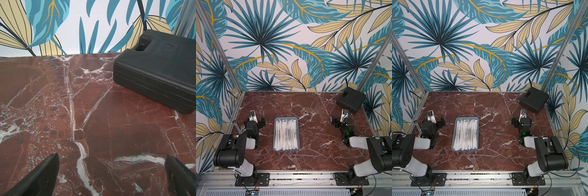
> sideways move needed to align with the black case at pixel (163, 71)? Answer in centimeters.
right 10.6 cm
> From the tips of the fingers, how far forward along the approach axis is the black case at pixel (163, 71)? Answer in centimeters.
16.0 cm
